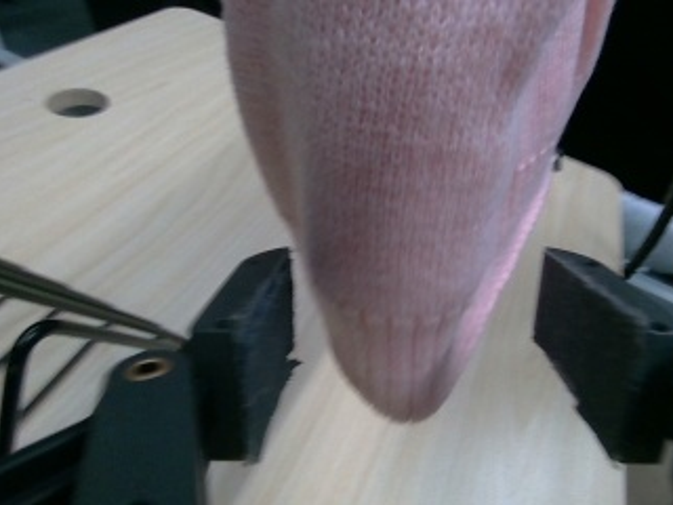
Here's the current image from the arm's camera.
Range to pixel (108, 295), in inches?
12.1 inches

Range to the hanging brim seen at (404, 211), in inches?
3.7 inches

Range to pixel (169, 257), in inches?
13.1 inches

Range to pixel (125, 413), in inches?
2.4 inches

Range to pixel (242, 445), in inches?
2.9 inches

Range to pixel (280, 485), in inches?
9.6 inches

